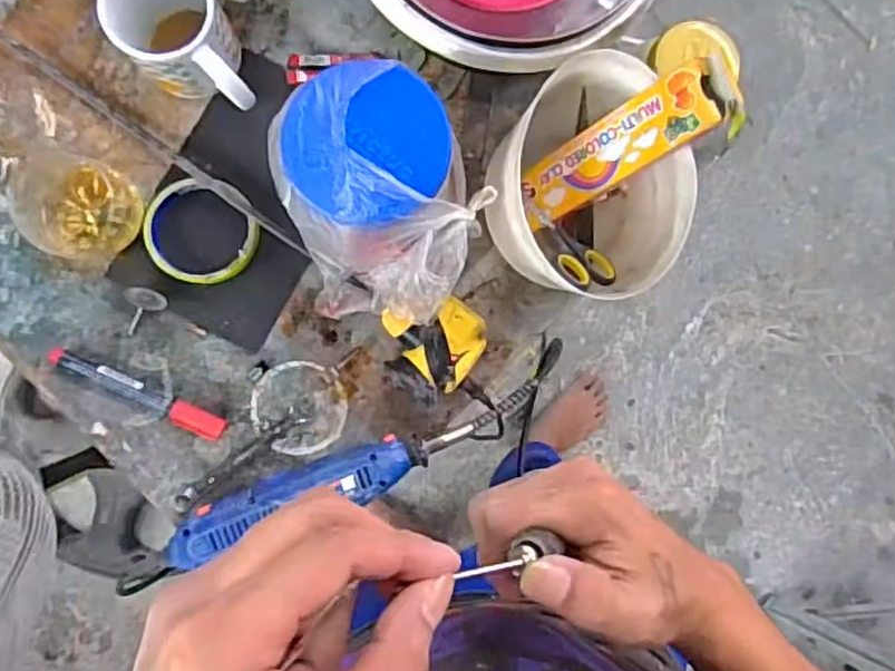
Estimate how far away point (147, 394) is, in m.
0.581
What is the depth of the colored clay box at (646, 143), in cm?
54.3
